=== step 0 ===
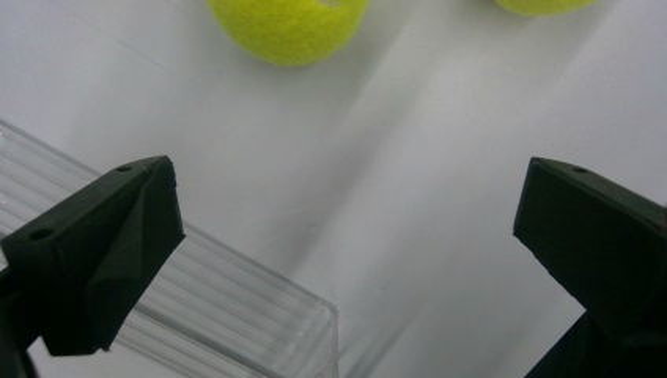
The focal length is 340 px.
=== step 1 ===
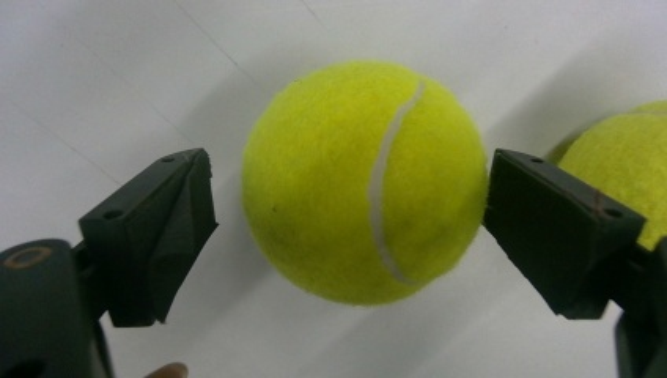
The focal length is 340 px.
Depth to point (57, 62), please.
About 107 mm from the camera.
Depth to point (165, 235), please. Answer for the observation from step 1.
73 mm.
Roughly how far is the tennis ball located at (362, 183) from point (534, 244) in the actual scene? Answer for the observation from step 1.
About 46 mm.
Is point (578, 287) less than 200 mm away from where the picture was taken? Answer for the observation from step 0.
yes
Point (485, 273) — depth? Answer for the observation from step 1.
Point (485, 273) sits about 155 mm away.
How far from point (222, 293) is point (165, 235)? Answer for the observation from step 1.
Roughly 74 mm in a straight line.
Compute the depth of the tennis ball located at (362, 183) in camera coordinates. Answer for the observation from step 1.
Its depth is about 72 mm.
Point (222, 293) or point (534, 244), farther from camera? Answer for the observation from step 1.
point (222, 293)
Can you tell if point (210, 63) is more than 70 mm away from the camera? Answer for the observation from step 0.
yes
